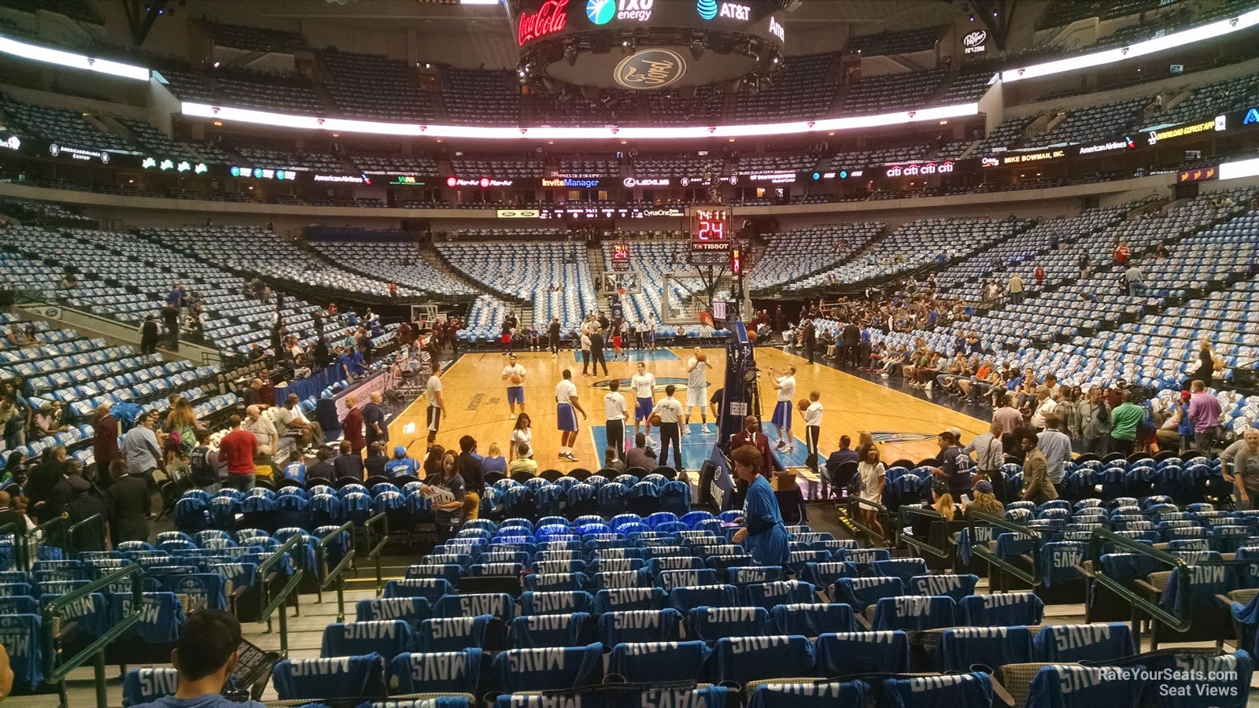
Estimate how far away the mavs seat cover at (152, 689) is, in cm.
368.2
